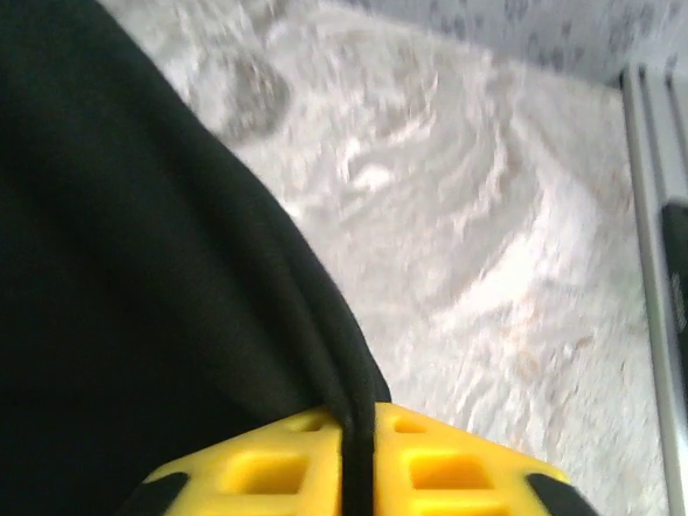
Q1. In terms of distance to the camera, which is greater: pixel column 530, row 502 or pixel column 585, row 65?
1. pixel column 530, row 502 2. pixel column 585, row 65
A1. 2.

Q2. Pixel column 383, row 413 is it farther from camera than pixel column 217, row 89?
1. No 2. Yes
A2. 1.

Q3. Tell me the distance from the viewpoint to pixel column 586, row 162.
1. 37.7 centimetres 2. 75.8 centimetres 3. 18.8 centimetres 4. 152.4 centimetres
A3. 1.

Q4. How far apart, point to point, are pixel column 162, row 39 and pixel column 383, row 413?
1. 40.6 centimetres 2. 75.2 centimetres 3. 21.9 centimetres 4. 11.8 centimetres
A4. 1.

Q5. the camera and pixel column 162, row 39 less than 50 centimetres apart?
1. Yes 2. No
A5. 1.

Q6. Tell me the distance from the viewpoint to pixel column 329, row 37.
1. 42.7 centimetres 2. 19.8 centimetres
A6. 1.

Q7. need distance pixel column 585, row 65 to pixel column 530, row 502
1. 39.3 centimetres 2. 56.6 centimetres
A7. 2.

